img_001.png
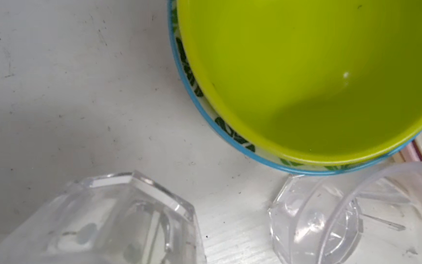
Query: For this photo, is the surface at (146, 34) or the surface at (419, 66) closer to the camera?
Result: The surface at (419, 66).
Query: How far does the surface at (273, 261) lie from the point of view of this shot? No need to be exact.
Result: 21 centimeters.
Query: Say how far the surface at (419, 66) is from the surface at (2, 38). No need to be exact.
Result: 21 centimeters.
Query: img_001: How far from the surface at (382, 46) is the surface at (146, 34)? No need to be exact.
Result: 13 centimeters.
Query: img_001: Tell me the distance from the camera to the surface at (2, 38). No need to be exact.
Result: 20 centimeters.
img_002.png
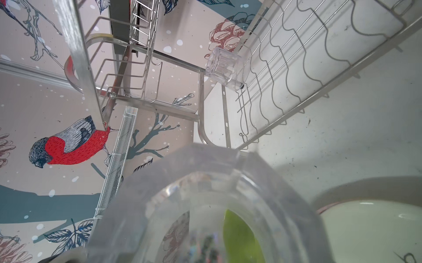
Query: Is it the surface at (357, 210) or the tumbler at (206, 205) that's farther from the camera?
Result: The surface at (357, 210).
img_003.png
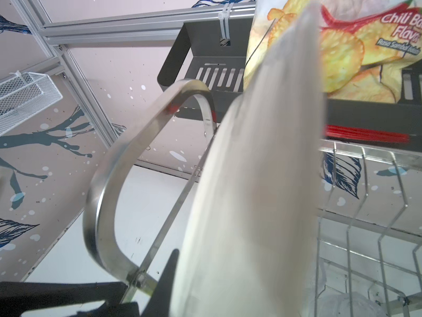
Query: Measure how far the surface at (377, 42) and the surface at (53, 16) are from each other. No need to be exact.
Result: 61 centimeters.
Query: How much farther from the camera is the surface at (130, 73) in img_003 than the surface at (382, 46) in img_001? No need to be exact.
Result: 29 centimeters.
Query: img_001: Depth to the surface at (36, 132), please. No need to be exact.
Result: 20 centimeters.
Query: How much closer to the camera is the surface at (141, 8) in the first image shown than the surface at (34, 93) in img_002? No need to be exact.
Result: 45 centimeters.
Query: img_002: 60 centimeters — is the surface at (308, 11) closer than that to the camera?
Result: Yes.
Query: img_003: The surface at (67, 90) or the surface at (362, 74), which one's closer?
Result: The surface at (362, 74).
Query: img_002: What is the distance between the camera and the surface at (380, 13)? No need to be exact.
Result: 20 centimeters.
